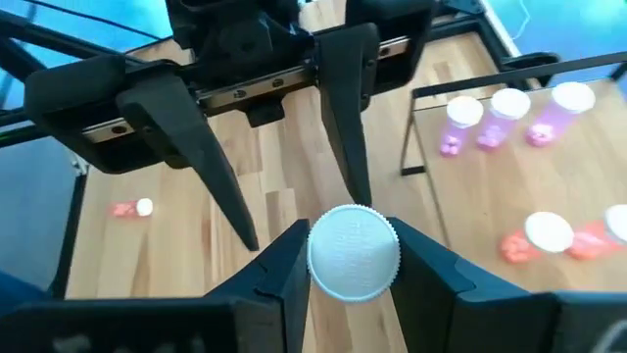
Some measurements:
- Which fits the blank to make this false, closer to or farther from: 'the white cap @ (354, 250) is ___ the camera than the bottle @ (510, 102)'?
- Farther from
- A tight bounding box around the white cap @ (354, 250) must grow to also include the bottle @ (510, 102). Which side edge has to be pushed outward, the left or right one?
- Right
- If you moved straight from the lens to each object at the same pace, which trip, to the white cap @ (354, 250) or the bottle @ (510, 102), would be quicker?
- The white cap
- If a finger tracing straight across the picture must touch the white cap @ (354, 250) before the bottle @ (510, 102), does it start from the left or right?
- Left
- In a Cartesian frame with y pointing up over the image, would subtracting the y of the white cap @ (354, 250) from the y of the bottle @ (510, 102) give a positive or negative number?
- Positive
